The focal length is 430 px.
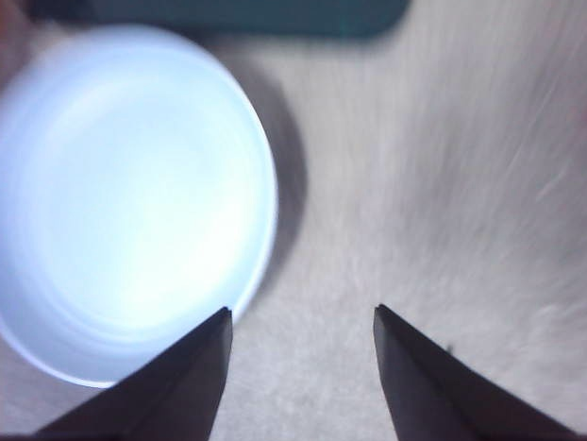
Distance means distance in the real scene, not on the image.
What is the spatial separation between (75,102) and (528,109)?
0.265 metres

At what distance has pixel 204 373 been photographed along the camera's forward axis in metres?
0.095

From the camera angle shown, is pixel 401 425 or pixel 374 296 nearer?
pixel 401 425

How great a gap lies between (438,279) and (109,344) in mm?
191

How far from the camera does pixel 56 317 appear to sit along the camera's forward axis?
0.872 feet

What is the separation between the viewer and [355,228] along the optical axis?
0.229 m

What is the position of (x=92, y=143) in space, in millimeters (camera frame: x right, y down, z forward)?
(-128, -50, 277)

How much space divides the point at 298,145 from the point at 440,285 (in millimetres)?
107

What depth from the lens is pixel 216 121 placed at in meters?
0.254

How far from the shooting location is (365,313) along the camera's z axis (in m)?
0.223

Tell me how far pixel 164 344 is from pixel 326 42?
0.638 feet

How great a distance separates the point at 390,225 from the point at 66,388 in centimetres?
22.5

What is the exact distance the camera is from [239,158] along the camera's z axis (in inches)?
9.80

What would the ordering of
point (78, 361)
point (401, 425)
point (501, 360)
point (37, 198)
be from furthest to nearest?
1. point (37, 198)
2. point (78, 361)
3. point (501, 360)
4. point (401, 425)

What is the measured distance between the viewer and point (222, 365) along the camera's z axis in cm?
10.9

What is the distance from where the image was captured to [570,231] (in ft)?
0.656

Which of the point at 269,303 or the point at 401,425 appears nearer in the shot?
the point at 401,425

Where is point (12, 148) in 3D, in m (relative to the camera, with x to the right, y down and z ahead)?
(-0.178, -0.045, 0.275)

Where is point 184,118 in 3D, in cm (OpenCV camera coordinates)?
(-6.6, -6.2, 26.2)

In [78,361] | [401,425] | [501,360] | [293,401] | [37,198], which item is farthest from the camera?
[37,198]

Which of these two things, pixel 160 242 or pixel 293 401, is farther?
pixel 160 242

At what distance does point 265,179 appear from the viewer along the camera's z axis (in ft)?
0.771

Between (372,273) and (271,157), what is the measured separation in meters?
0.081
